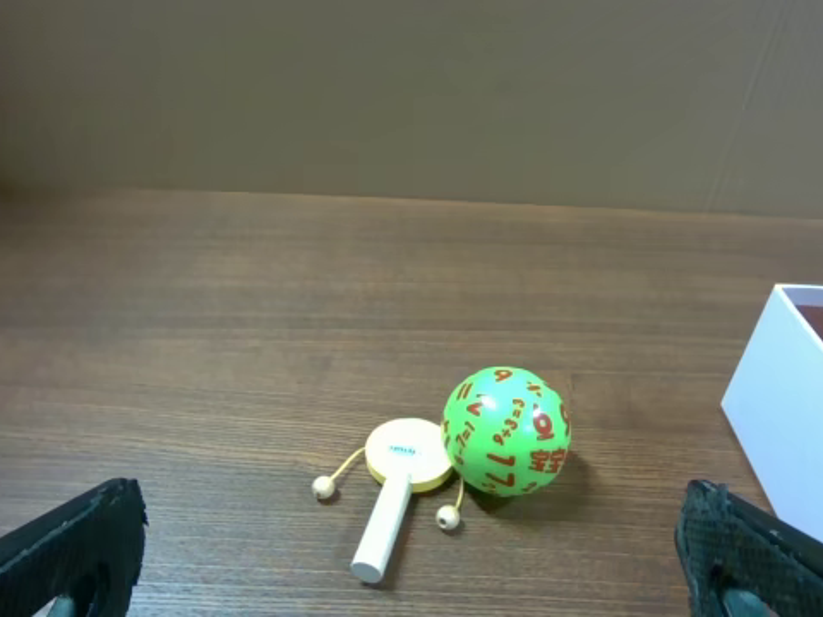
width across the green ball at (506, 419)	62 mm
the green ball at (506, 419) camera depth	262 mm
